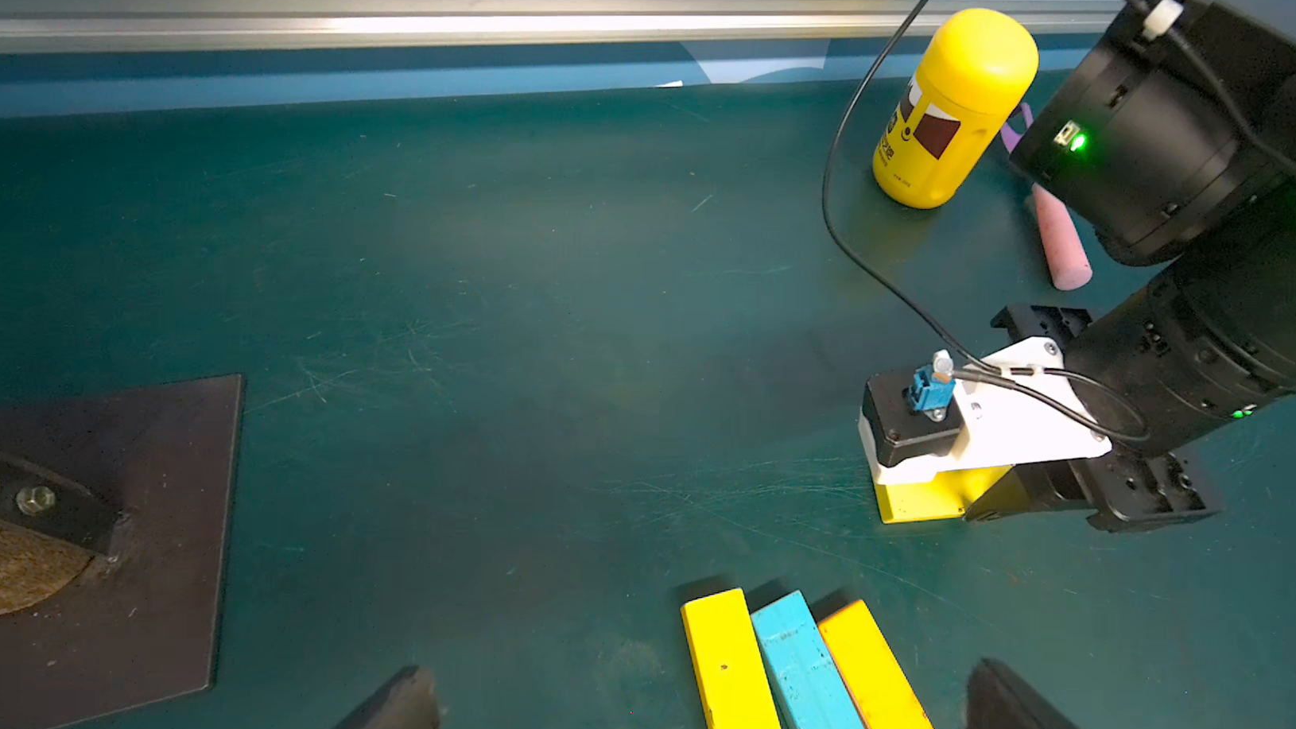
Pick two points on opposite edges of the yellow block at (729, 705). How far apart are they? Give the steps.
Real size ≈ 3.0 cm
Edges: (705, 712), (771, 695)
Apparent size = √((771 - 705)² + (712 - 695)²) = 68 px
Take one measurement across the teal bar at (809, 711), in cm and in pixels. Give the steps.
Real size ≈ 3.0 cm
Edges: (787, 722), (848, 695)
Apparent size = √((848 - 787)² + (722 - 695)²) = 67 px
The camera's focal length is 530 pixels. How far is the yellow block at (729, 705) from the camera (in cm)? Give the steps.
Depth = focal length · real size / apparent size = 530 · 3.0 / 68 = 23.4 cm
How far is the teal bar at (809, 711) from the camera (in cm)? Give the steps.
Depth = focal length · real size / apparent size = 530 · 3.0 / 67 = 23.7 cm
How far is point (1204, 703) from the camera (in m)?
0.280
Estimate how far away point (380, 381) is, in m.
0.284
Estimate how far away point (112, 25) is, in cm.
28.3
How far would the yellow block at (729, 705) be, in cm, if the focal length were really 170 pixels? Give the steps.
Depth = focal length · real size / apparent size = 170 · 3.0 / 68 = 7.5 cm
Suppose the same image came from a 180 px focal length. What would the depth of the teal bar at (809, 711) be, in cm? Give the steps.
Depth = focal length · real size / apparent size = 180 · 3.0 / 67 = 8.1 cm
